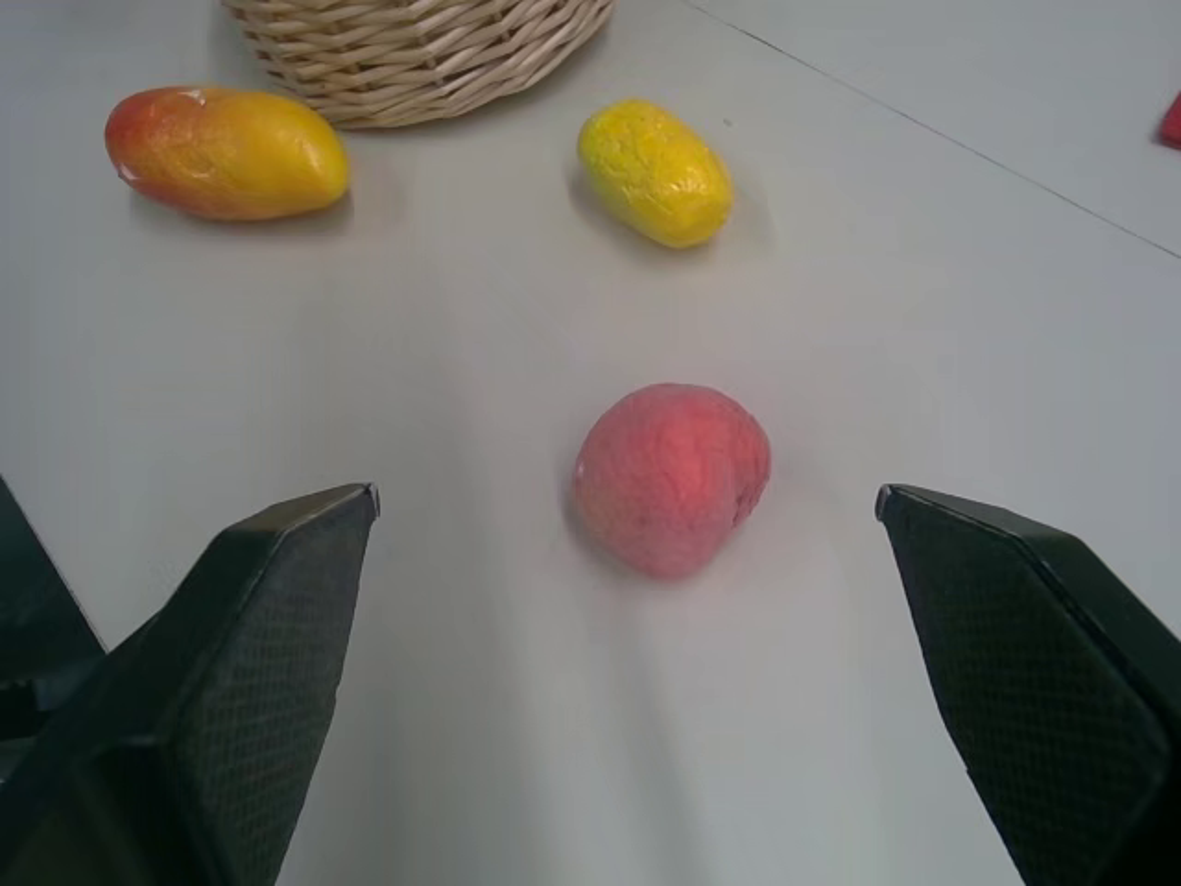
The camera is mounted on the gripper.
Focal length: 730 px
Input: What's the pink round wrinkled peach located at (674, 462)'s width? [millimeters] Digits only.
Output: 52
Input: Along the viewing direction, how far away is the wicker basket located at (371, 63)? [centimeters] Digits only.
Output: 30.9
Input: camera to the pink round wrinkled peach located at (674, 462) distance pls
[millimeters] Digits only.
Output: 203
